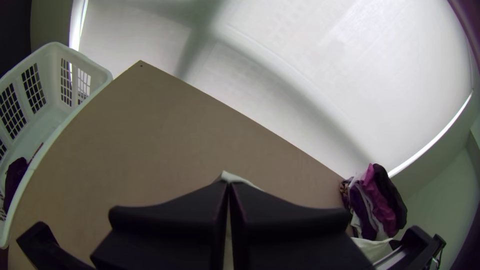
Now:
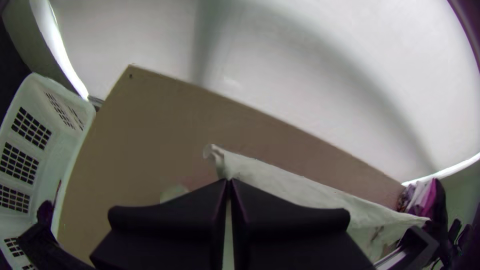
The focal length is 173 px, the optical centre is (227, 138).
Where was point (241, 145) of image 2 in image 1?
[205, 111]
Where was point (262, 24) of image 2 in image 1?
[224, 49]
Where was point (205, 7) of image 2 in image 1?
[196, 35]
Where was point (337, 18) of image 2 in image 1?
[264, 45]
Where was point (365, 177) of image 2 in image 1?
[297, 156]
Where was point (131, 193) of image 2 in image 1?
[134, 120]
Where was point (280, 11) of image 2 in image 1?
[234, 42]
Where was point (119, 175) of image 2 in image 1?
[128, 109]
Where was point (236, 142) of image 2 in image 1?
[201, 109]
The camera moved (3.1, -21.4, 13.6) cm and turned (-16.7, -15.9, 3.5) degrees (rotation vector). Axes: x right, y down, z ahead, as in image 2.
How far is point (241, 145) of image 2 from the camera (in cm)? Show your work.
Same point in image 1: (205, 111)
Lens distortion: small
Without the rotation = (205, 111) rotated by (16.7, 15.9, -3.5) degrees = (250, 55)
Shift in y = 55 - 145 = -90 px
Pixels from centre = 55 - 138 = -83 px
Depth = (focal length * move down - pixels from centre * move ahead) / shift = (173 * (-21.4) - (-83) * 13.6) / (-90) = (-3702.2 - (-1128.8)) / (-90) = -2573.4 / (-90) = 28.6 cm
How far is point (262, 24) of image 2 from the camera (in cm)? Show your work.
Same point in image 1: (224, 49)
Lens distortion: too large to triangulate
Depth by eye: about 22.7 cm
